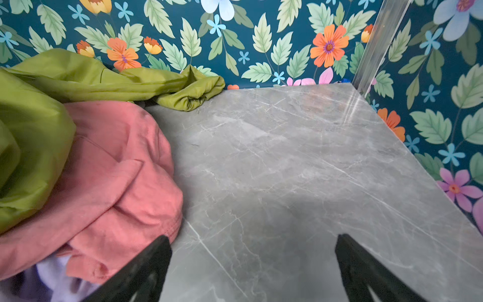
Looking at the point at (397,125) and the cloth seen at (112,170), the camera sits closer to the cloth seen at (112,170).
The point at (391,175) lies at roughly twenty-five centimetres from the camera.
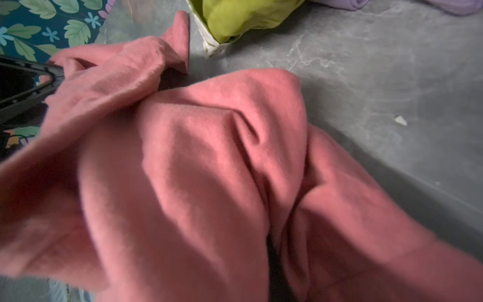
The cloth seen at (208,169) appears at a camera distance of eight centimetres.
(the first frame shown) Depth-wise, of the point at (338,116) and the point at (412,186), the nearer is the point at (412,186).
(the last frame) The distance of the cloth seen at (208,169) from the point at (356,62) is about twelve centimetres.
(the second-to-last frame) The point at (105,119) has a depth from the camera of twenty-seven centimetres.
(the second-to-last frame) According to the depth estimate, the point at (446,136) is twenty-eight centimetres from the camera.
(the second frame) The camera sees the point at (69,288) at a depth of twenty-one centimetres.
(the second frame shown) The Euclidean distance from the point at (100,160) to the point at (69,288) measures twenty-seven centimetres.
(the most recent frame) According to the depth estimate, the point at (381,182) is ten centimetres from the camera.
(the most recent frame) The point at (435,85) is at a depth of nine centimetres.
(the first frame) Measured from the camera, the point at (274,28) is thirty-eight centimetres away.
